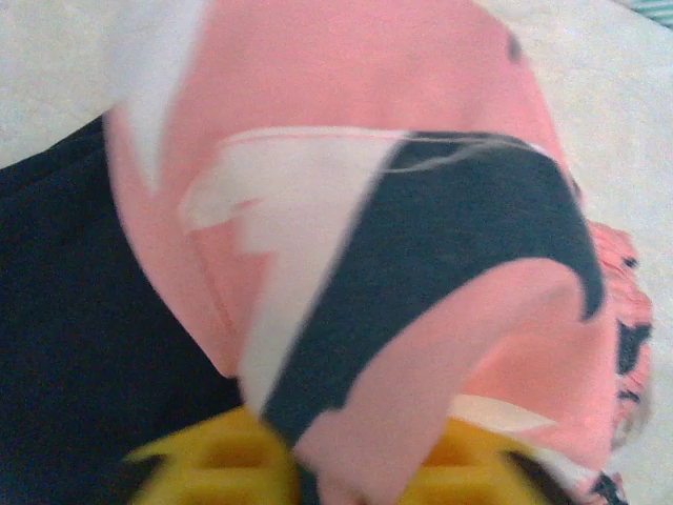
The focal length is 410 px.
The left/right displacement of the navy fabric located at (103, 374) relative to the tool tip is 102 mm left.
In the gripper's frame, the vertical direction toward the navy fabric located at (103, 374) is down.
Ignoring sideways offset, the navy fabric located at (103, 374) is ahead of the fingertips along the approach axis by 74 mm.
